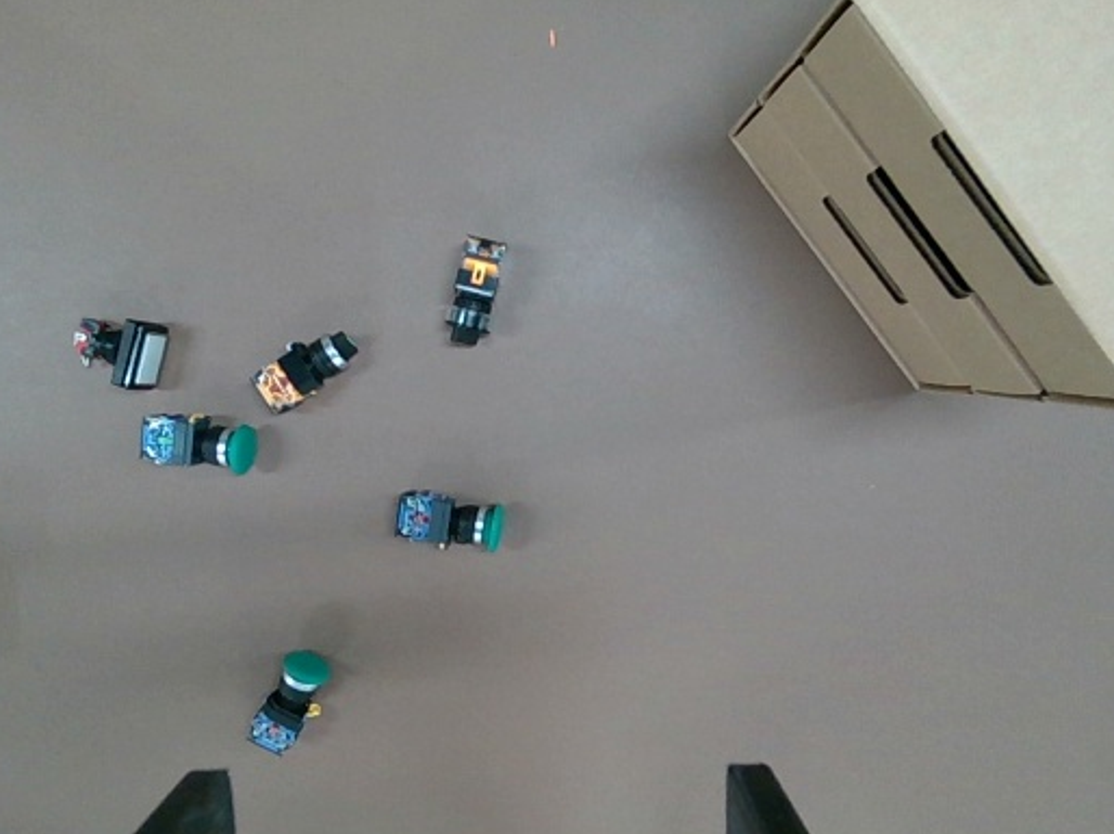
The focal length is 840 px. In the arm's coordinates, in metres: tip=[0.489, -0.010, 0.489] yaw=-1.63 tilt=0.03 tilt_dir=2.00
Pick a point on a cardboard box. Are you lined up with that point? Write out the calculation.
Cardboard box: at (987, 141)
Spot straight below the gripper: (534, 469)
Gap right in the picture ≈ 0.211 m
Gap up in the picture ≈ 0.179 m
Picture right, in the arm's axes = (cos(yaw), sin(yaw)) = (cos(-1.63), sin(-1.63)) = (-0.059, -0.998)
Picture up, in the arm's axes = (-sin(yaw), cos(yaw)) = (0.998, -0.059)
Move = gap right × picture right + gap up × picture up = 0.211 × (-0.059, -0.998) + 0.179 × (0.998, -0.059) = (0.166, -0.221) m
Target = tip + move = (0.489, -0.010) + (0.166, -0.221) = (0.655, -0.231) m
Distance to move = √(0.166² + (-0.221)²) = 0.276 m
Lined up (within 0.02 m)? 0.276 ≥ 0.02, so no
